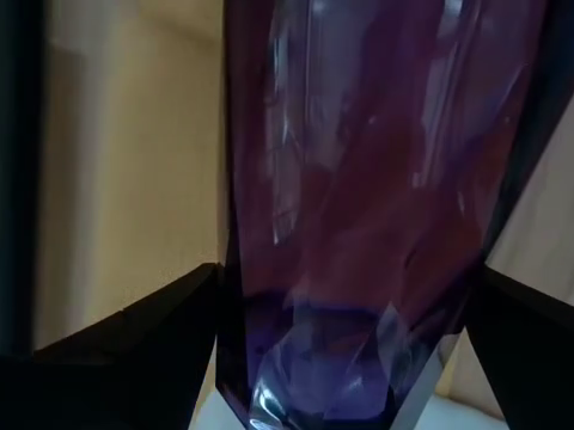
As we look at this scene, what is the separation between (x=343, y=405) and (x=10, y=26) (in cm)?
18.2

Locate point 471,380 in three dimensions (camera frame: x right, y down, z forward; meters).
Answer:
(0.090, 0.080, 0.180)

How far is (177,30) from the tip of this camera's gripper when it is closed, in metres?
0.10

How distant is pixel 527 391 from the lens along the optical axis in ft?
0.25

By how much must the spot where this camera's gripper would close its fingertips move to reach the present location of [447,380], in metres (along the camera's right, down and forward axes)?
(0.060, 0.060, 0.072)

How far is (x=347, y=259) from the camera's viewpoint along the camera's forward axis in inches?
3.00

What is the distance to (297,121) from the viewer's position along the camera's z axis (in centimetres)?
7.0

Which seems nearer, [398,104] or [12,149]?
[398,104]

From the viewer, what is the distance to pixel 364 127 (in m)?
0.07

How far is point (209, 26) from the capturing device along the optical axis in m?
0.13

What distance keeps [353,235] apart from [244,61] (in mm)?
38

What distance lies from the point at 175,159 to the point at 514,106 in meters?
0.12

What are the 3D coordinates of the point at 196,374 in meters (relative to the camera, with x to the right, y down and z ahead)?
(-0.020, 0.036, 0.088)

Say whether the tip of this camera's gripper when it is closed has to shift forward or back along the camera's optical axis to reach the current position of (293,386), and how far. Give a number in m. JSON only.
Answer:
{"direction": "back", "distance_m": 0.021}

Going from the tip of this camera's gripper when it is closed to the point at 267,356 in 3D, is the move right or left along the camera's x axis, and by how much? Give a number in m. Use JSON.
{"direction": "left", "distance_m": 0.022}

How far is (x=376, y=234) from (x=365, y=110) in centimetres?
2.4

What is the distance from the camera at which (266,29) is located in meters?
0.07

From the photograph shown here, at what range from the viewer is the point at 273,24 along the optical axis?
2.59 inches

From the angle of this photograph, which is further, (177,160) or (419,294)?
(177,160)

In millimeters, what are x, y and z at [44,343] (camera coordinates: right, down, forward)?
(-110, 58, 182)

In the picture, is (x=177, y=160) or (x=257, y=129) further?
(x=177, y=160)

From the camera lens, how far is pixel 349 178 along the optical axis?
7.2cm

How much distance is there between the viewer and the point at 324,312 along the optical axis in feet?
0.26

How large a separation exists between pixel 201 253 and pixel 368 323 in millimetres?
99
